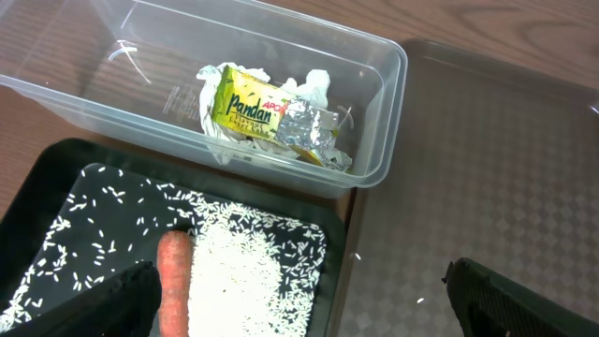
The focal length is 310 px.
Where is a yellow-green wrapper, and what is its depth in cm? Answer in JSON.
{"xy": [250, 101], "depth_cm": 27.9}
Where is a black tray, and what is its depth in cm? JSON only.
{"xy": [36, 206], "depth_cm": 25.9}
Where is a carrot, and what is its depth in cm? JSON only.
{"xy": [175, 241], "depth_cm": 25.6}
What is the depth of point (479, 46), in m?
0.39
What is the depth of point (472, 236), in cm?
30.7
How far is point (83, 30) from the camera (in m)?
0.30
